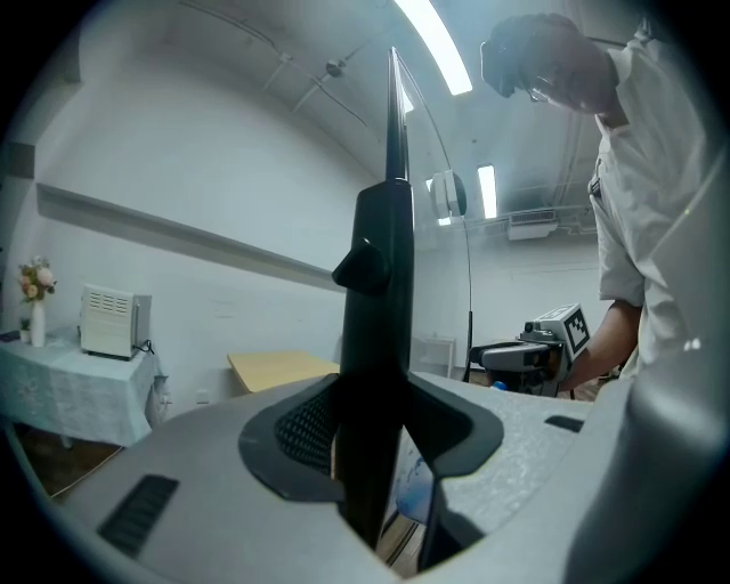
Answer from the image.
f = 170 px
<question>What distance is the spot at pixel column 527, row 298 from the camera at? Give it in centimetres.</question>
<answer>290.4 centimetres.</answer>
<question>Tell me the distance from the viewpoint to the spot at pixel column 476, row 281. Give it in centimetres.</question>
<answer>361.7 centimetres.</answer>
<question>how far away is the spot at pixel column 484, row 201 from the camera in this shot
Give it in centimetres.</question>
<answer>213.5 centimetres.</answer>
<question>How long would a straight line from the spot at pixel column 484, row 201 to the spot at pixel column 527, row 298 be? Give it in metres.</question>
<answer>2.378 metres.</answer>
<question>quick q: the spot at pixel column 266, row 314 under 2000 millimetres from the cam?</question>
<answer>Yes.</answer>
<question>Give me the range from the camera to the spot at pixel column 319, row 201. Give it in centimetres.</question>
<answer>162.5 centimetres.</answer>
